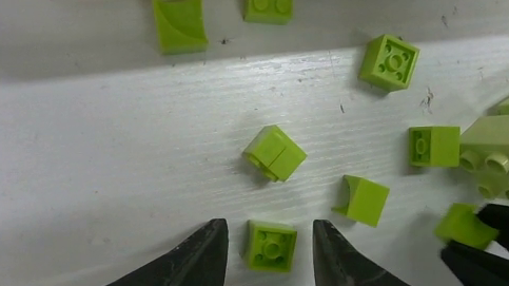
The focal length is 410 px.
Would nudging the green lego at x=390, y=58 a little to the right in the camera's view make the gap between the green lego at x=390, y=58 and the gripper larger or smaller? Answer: larger
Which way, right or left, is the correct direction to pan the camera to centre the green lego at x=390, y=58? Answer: right
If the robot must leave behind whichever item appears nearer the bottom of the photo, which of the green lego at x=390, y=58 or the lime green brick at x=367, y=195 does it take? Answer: the green lego
